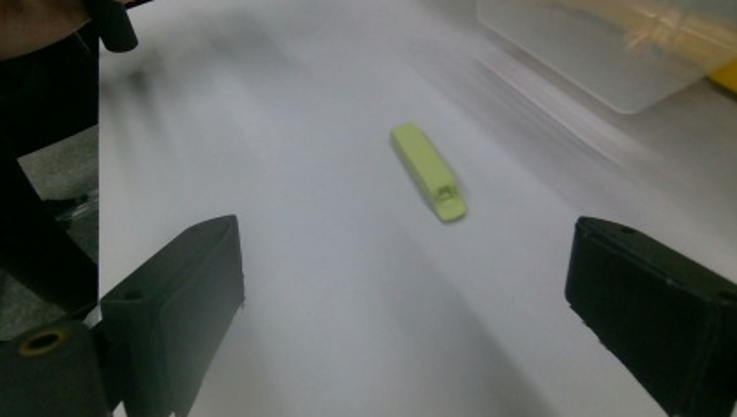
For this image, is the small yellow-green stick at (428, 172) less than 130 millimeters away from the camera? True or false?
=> false
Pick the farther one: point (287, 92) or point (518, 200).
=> point (287, 92)
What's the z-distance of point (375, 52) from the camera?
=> 273 millimeters
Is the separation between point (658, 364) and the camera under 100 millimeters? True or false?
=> true
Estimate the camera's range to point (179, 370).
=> 66 millimeters
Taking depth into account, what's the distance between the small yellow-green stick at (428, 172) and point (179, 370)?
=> 143 millimeters
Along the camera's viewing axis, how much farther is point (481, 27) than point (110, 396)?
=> 208 millimeters
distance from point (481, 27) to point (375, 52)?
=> 76 millimeters
